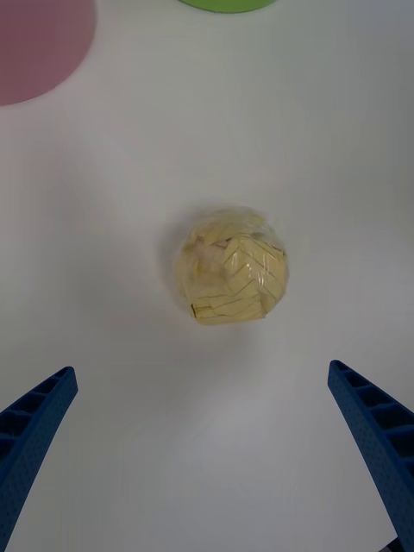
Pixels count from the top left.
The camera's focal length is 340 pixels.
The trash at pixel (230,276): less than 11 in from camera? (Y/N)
Y
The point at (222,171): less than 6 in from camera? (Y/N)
N
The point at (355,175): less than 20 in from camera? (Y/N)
Y
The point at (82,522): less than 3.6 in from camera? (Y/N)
N
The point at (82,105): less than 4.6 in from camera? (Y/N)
N
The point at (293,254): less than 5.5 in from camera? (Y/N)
N
